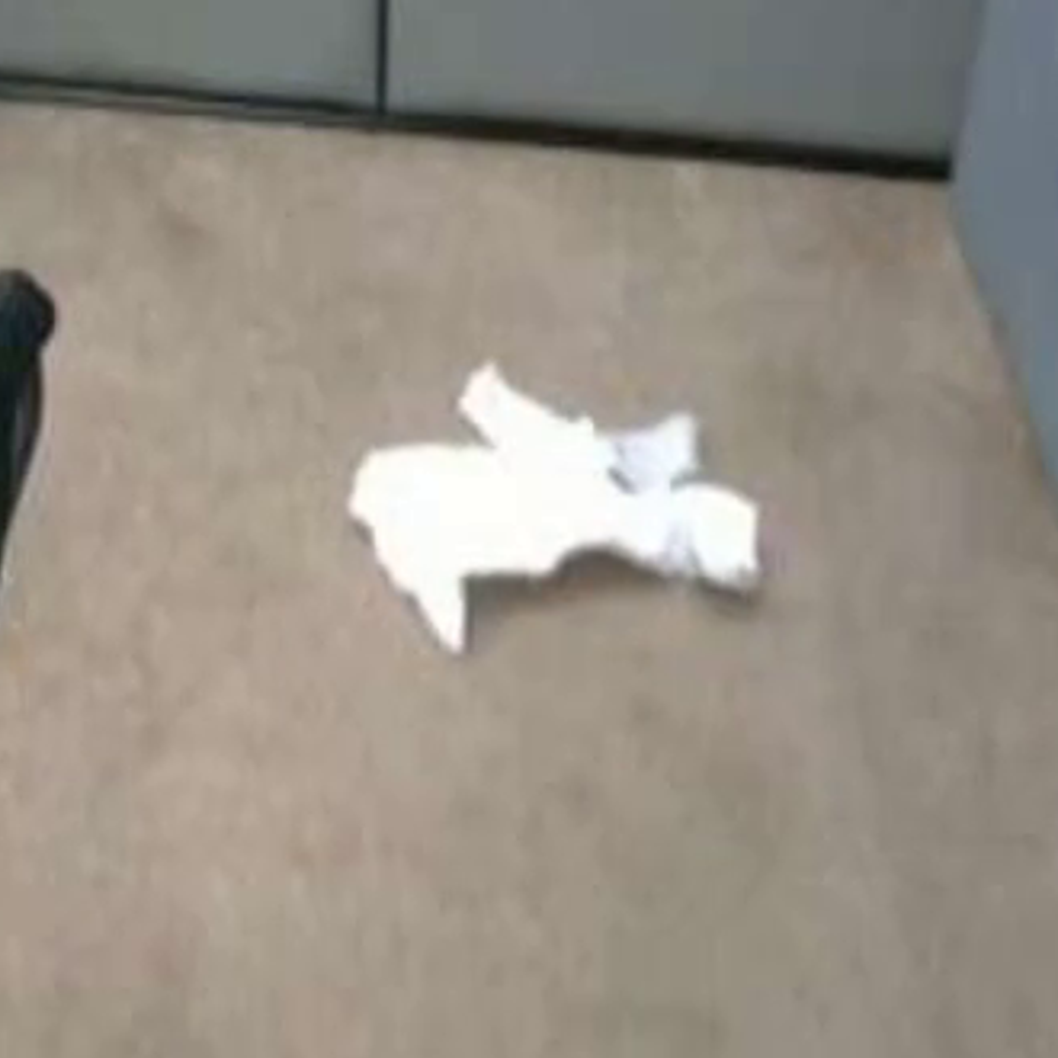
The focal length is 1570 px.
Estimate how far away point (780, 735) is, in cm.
72.0
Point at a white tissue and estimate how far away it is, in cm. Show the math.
Location: (556, 488)
Edge pixels: (367, 531), (694, 462)
Apparent size = sqrt((694 - 367)^2 + (531 - 462)^2) = 334 px
Physical size: about 18.1 cm
Depth = focal length * physical size / apparent size = 1570 * 18.1 / 334 = 85.1 cm
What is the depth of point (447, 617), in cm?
74.2
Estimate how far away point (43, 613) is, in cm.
73.0
